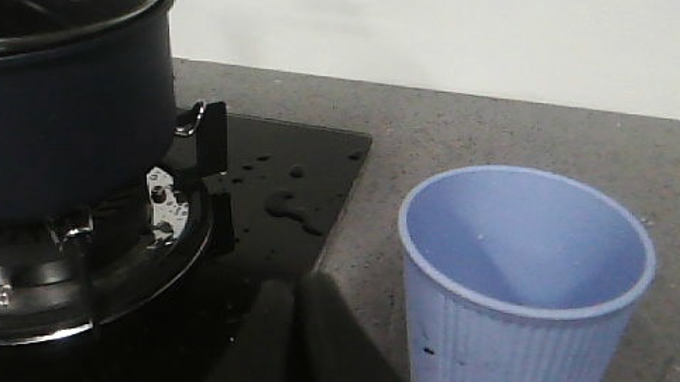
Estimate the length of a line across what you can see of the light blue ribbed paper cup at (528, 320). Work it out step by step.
Physical span ≈ 7.4 cm
Edges: (405, 259), (610, 361)
Span in the image = √((610 - 405)² + (361 - 259)²) = 229 px
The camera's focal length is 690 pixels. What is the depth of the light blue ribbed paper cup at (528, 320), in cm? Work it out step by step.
Distance from the camera = focal length · physical span / span in the image = 690 · 7.4 / 229 = 22.3 cm
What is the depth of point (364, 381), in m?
0.080
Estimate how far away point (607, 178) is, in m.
0.462
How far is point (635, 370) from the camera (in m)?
0.319
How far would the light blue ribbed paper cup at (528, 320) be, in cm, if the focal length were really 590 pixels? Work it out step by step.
Distance from the camera = focal length · physical span / span in the image = 590 · 7.4 / 229 = 19.1 cm
